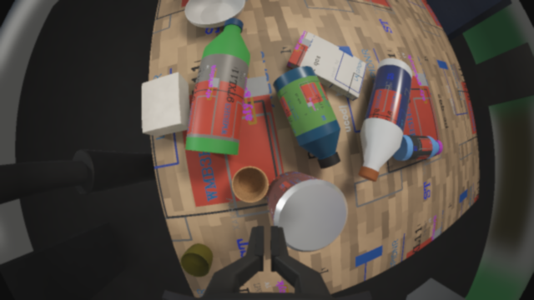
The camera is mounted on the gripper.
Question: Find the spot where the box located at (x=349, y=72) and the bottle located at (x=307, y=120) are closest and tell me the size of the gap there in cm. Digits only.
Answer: 0.8

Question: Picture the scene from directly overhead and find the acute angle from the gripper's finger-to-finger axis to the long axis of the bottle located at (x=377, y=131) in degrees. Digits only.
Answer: 66

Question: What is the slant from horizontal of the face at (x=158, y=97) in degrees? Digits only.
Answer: 0

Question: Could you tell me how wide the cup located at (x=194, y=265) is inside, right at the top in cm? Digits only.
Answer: 4.4

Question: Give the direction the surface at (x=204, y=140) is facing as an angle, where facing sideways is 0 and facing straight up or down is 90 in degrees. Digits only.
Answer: 87

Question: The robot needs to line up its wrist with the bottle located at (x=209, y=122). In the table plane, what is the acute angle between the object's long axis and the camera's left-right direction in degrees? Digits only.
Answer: 85

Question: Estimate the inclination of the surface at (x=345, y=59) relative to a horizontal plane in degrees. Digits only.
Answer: 0

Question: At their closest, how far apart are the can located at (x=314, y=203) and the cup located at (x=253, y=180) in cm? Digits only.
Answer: 0.4

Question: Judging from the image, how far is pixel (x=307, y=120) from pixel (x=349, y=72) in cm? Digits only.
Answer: 13.5

